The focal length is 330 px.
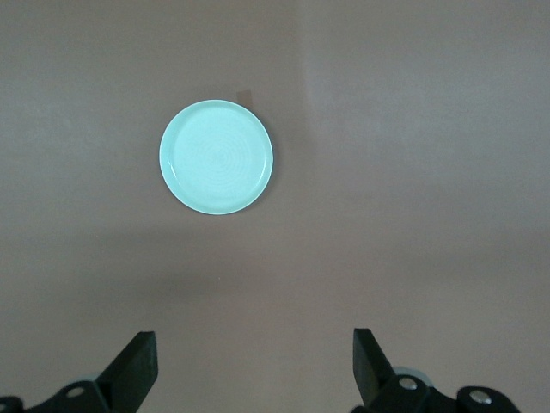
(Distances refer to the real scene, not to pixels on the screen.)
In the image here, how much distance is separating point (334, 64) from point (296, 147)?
146 mm

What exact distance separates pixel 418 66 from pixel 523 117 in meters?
0.196

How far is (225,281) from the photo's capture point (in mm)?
585

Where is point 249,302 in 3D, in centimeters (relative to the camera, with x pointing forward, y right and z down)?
(59.1, -5.0, 16.3)

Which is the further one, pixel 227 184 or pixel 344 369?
pixel 344 369

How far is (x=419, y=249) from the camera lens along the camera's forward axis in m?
0.578

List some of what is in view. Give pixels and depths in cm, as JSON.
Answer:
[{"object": "green plate", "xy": [216, 157], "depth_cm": 55.5}]

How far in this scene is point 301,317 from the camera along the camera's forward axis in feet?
1.950

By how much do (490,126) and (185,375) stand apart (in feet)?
2.261

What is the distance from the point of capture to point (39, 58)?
0.534m

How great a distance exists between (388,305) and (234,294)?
0.276 meters

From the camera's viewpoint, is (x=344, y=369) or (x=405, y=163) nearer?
(x=405, y=163)

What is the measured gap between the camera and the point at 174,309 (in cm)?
59.2

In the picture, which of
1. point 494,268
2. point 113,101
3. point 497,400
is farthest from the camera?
point 494,268

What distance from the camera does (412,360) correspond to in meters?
0.606

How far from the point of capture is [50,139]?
55.2 cm

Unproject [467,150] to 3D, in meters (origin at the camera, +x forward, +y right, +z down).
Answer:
(0.553, 0.317, -0.100)

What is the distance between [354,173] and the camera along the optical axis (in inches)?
22.07
